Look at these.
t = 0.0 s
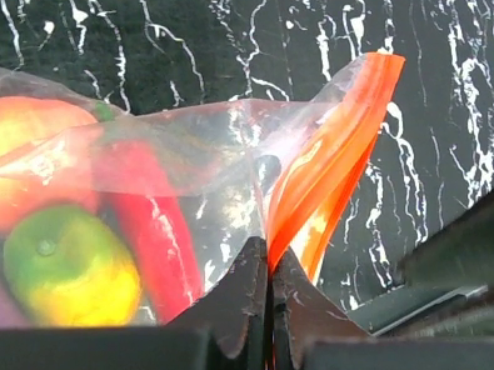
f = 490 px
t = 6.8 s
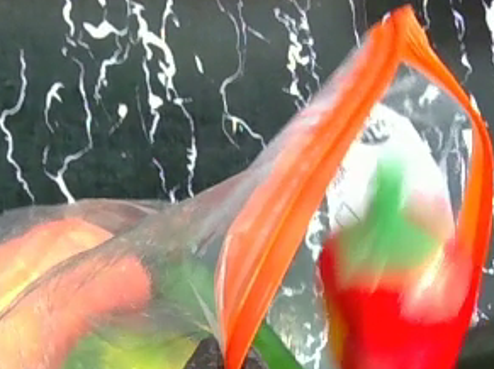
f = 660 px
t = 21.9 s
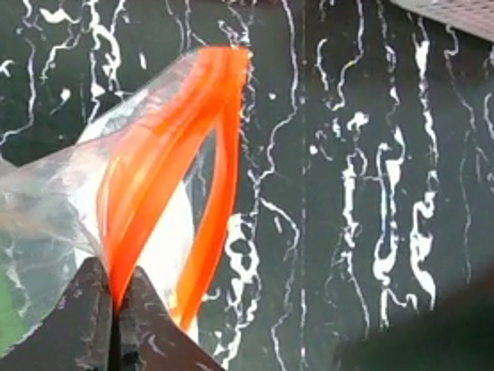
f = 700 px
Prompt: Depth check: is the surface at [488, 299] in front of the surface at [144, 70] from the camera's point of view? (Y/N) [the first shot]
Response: Y

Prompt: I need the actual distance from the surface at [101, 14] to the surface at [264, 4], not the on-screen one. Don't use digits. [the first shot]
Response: thirteen centimetres

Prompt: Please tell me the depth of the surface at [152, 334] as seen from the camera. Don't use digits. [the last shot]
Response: ten centimetres

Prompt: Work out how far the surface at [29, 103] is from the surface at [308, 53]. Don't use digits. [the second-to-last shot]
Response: nineteen centimetres

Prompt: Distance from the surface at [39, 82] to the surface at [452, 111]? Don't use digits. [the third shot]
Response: thirty-six centimetres

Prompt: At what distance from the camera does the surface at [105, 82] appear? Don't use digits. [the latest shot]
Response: forty-one centimetres

